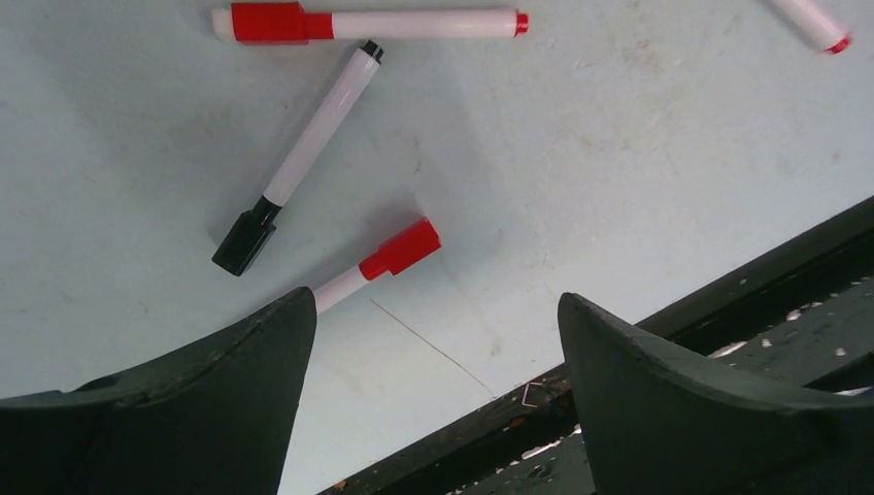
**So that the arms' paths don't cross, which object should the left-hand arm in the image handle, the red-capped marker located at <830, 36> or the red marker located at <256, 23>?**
the red marker

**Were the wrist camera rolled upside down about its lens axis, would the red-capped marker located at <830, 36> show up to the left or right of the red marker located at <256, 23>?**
left

